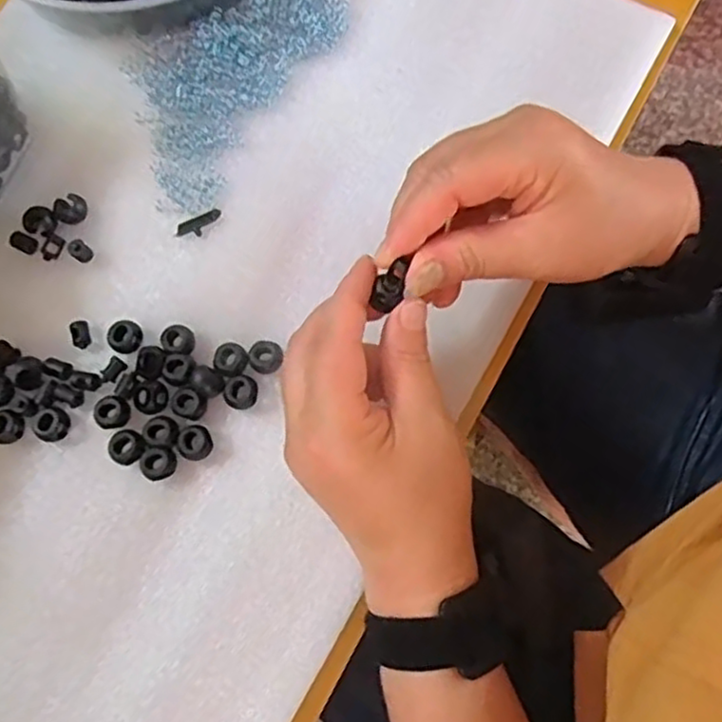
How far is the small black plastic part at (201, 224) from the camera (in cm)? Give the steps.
Endpoints: (175, 235), (220, 215)
Real span ≈ 2.8 cm
Span in the image = √((220 - 175)² + (235 - 215)²) = 49 px
Focal length ≈ 700 px
Distance = focal length · real span / span in the image = 700 · 2.8 / 49 = 40.0 cm
